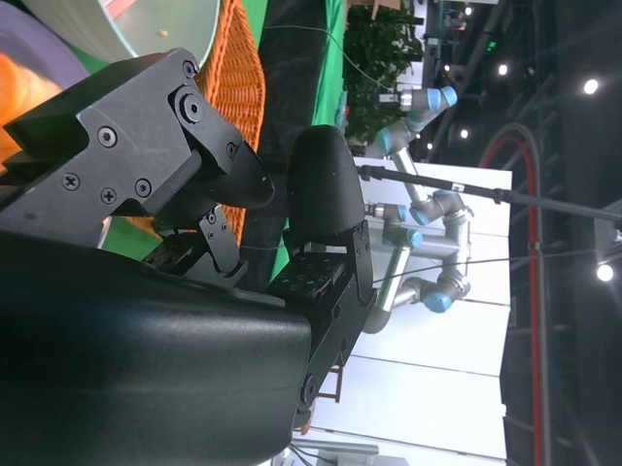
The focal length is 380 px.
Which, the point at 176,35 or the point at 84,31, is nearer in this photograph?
the point at 84,31

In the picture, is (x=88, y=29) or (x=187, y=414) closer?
(x=187, y=414)

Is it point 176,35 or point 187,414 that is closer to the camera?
point 187,414

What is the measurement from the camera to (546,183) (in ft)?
11.774

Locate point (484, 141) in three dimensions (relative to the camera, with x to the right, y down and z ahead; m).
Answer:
(2.260, -1.219, 5.031)

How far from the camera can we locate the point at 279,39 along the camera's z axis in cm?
103.7

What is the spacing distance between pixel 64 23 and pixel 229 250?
0.158 metres

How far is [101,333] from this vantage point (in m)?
0.064

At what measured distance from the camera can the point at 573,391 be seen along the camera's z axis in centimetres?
292.9

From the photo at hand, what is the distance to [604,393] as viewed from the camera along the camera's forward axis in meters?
2.595

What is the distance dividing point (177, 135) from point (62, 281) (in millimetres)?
55

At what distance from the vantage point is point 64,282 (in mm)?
65

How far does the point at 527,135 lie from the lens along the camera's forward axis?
382.4 centimetres

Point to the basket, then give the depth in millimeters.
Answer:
(238, 97), 533 millimeters

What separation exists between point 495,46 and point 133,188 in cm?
555.0

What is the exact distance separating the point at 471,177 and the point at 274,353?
2.047 metres

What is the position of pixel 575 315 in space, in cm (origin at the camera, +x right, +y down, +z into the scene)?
(200.2, 63.9, 287.5)

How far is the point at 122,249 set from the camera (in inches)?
14.98
